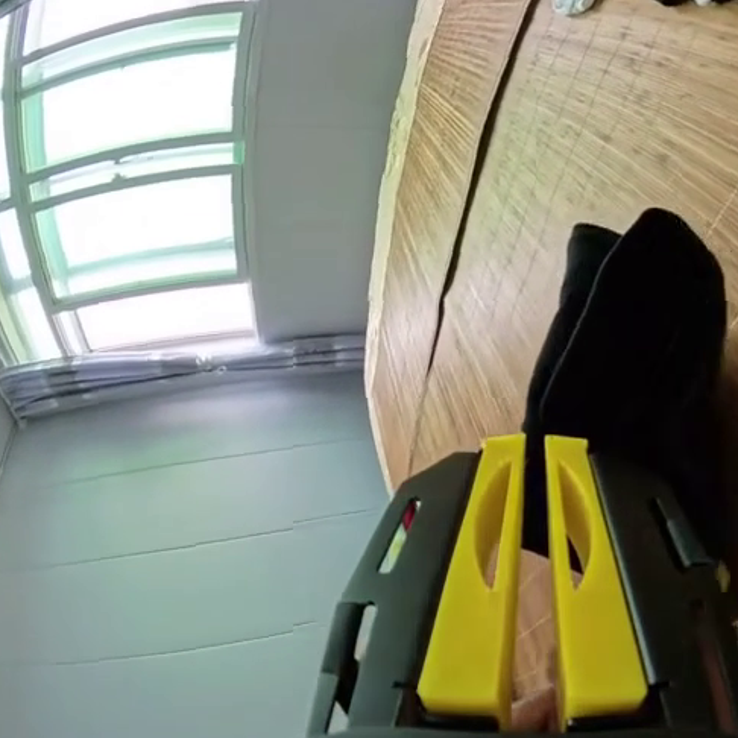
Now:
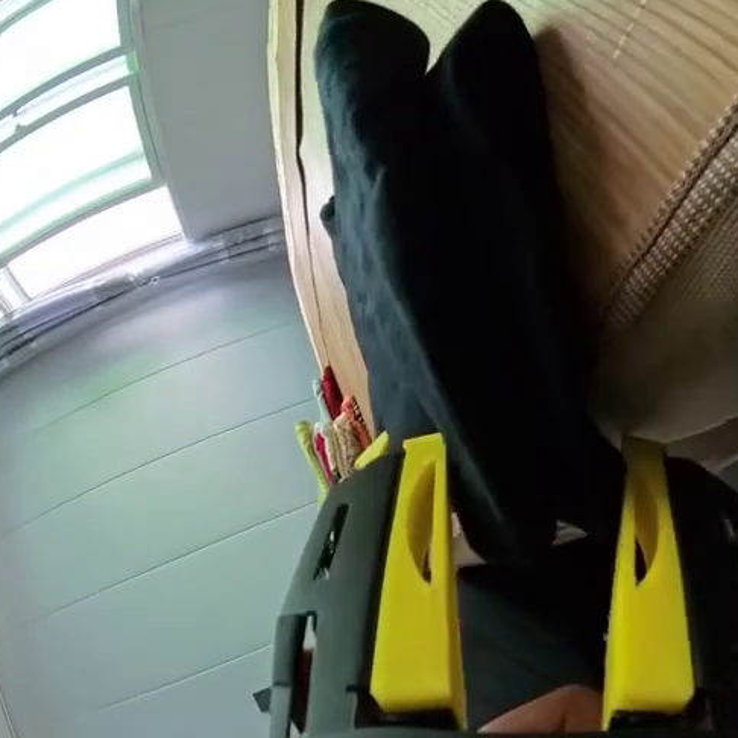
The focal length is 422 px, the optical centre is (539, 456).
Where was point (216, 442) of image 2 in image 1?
[254, 542]
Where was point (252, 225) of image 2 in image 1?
[326, 338]
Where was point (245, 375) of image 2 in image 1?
[293, 483]
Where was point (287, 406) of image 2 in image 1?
[332, 522]
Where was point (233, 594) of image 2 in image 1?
[246, 697]
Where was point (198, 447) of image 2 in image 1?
[235, 542]
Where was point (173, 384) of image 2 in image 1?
[220, 474]
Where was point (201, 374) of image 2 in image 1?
[249, 471]
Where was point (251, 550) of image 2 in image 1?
[273, 657]
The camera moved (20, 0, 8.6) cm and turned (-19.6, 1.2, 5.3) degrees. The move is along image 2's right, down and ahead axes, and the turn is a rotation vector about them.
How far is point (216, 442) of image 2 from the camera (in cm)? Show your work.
In image 1: (254, 542)
Lens distortion: too large to triangulate
Estimated depth ≈ 194.0 cm
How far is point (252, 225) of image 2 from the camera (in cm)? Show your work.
In image 1: (326, 338)
Lens distortion: too large to triangulate
Estimated depth ≈ 205.2 cm
